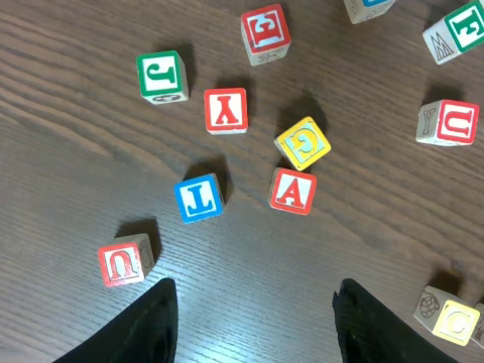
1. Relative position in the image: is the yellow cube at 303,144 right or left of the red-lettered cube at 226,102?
right
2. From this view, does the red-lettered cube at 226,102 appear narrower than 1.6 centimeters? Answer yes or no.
no
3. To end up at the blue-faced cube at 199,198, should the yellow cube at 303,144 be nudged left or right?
left
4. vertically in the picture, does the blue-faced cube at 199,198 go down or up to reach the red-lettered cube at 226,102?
up
